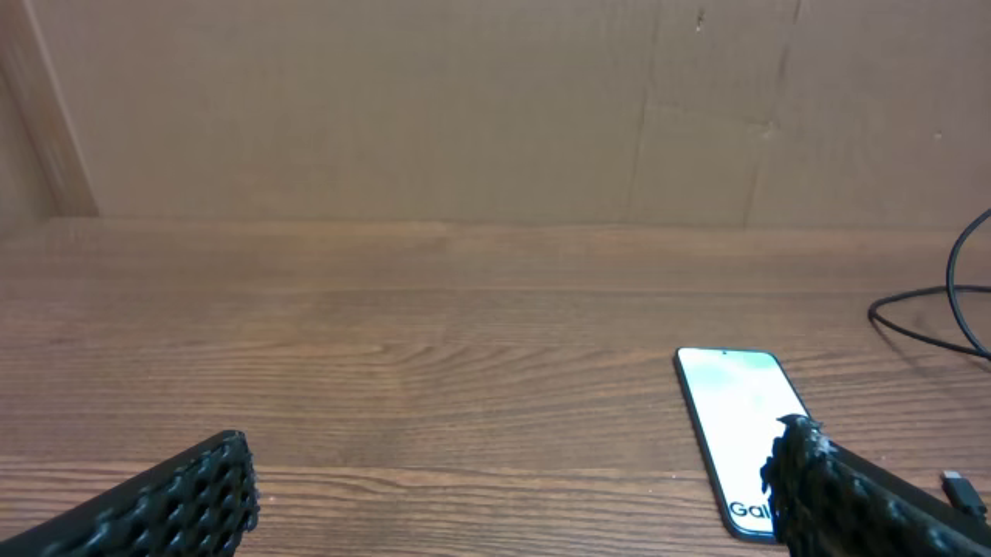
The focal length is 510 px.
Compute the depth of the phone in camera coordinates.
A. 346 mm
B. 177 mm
A. 346 mm
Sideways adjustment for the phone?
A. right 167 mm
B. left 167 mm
A. right 167 mm
